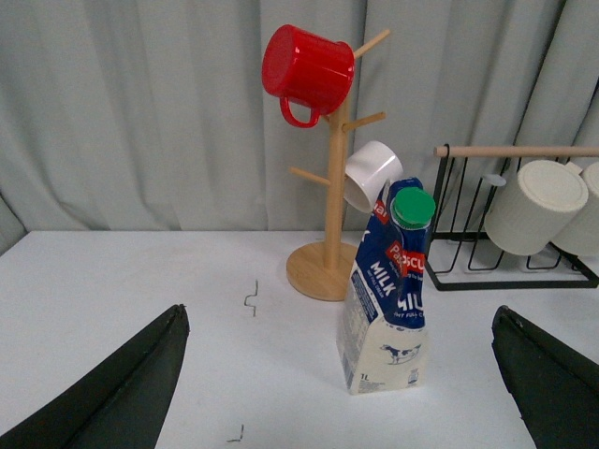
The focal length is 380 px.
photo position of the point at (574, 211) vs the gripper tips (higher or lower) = Higher
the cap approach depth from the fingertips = 16.6cm
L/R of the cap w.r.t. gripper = Right
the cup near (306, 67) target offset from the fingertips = 0.2cm left, then 2.7cm up, then 29.5cm forward
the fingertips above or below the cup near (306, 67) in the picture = Below
